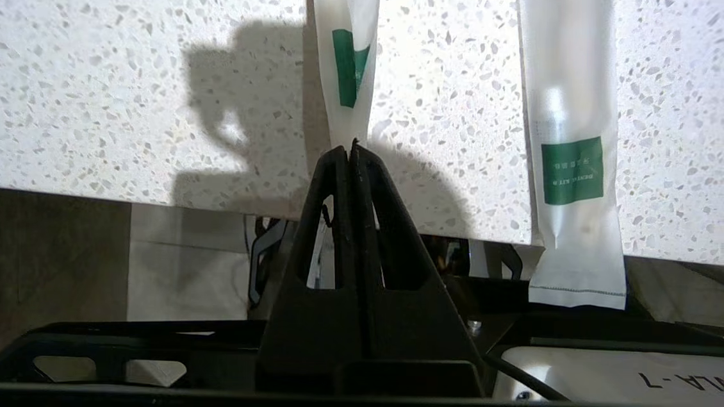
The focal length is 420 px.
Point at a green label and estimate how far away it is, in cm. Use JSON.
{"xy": [571, 159], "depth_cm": 18.3}
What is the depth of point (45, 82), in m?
0.180
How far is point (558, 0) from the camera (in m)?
0.173
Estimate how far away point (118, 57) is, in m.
0.180
